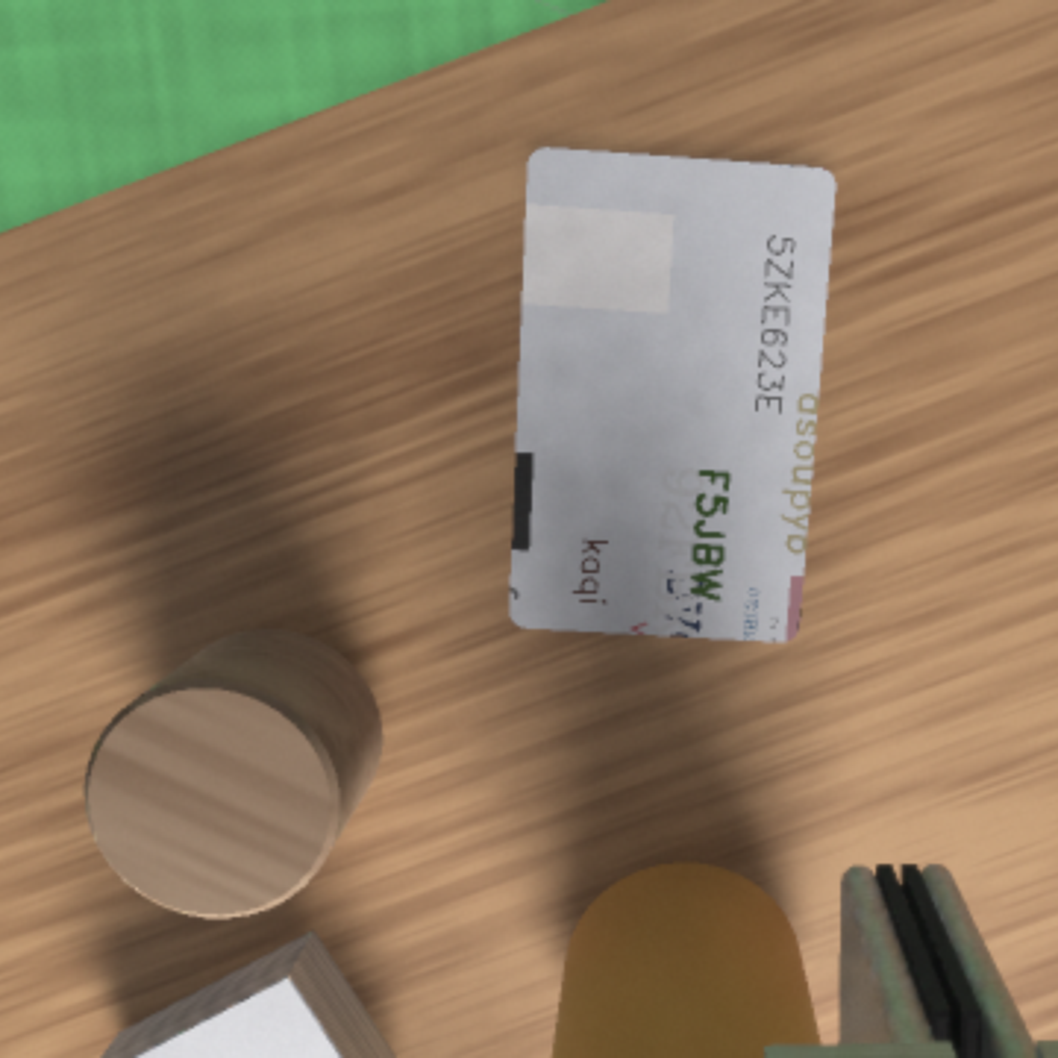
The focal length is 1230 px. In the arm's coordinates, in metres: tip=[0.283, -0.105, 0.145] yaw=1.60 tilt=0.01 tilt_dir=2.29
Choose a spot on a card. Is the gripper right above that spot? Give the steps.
Card: pixel (668, 395)
Going straight down, the gripper lands at: (790, 681)
Offset right in the picture ≈ -0.022 m
Offset up in the picture ≈ 0.054 m
Picture right, in the arm's axes = (cos(yaw), sin(yaw)) = (cos(1.60), sin(1.60)) = (-0.029, 1.000)
Picture up, in the arm's axes = (-sin(yaw), cos(yaw)) = (-1.000, -0.029)
Move = offset right × picture right + offset up × picture up = -0.022 × (-0.029, 1.000) + 0.054 × (-1.000, -0.029) = (-0.053, -0.024) m
Target = tip + move = (0.283, -0.105) + (-0.053, -0.024) = (0.230, -0.129) m
Distance to move = √((-0.053)² + (-0.024)²) = 0.058 m
Lined up (within 0.02 m)? 0.058 ≥ 0.02, so no
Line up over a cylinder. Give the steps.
Cylinder: pixel (233, 774)
Going straight down, the gripper lands at: (790, 681)
Offset right in the picture ≈ -0.092 m
Offset up in the picture ≈ -0.004 m
Picture right, in the arm's axes = (cos(yaw), sin(yaw)) = (cos(1.60), sin(1.60)) = (-0.029, 1.000)
Picture up, in the arm's axes = (-sin(yaw), cos(yaw)) = (-1.000, -0.029)
Move = offset right × picture right + offset up × picture up = -0.092 × (-0.029, 1.000) + (-0.004) × (-1.000, -0.029) = (0.007, -0.092) m
Target = tip + move = (0.283, -0.105) + (0.007, -0.092) = (0.290, -0.197) m
Distance to move = √(0.007² + (-0.092)²) = 0.092 m
Lined up to begin with (within 0.02 m)? 0.092 ≥ 0.02, so no
